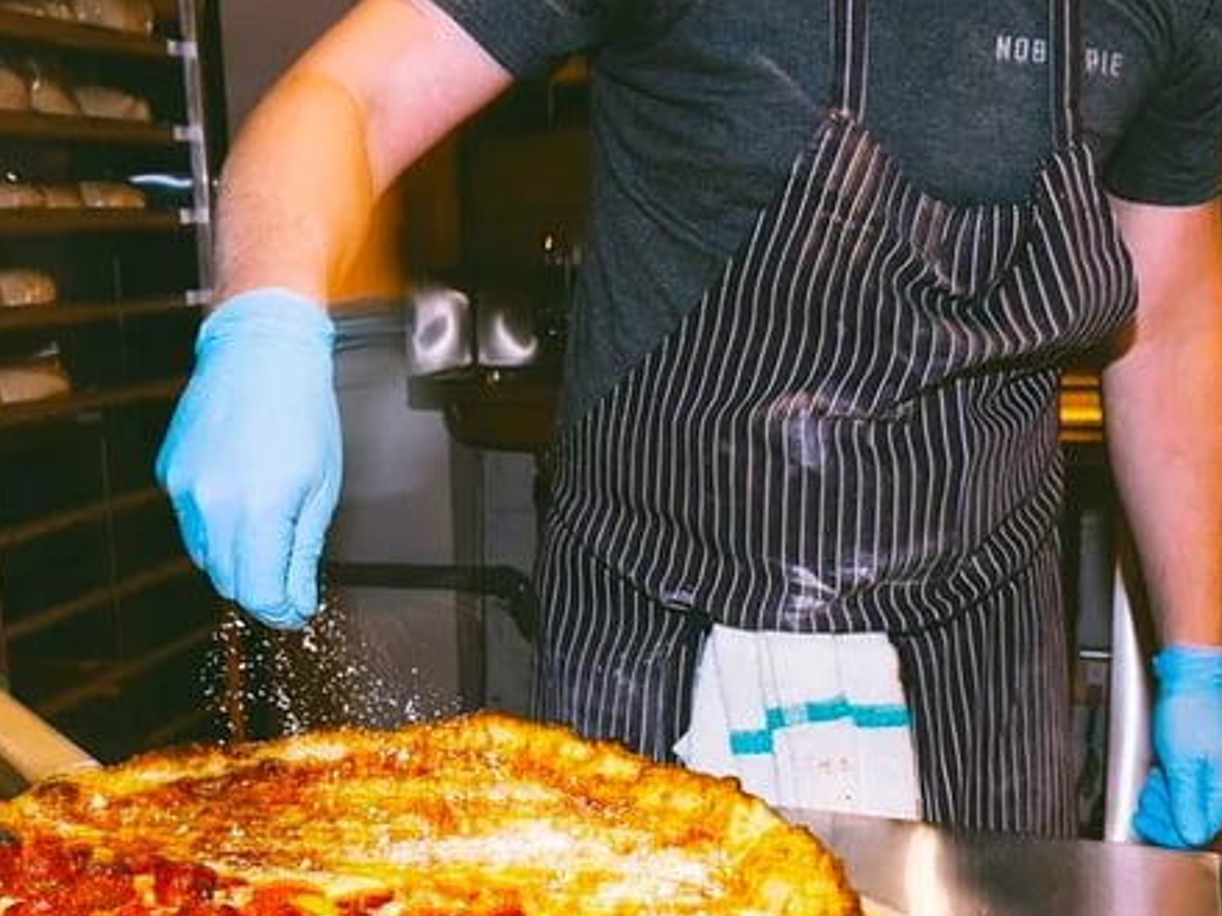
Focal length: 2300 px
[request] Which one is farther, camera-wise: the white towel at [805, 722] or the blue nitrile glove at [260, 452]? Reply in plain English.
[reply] The white towel, I'd say.
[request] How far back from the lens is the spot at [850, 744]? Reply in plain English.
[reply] Depth: 1.44 m.
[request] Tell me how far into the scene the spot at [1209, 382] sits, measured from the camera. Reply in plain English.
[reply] About 1.62 m.
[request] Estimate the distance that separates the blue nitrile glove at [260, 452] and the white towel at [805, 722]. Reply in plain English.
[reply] Just about 0.44 m.
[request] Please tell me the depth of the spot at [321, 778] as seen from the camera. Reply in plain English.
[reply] 1.29 m or so.
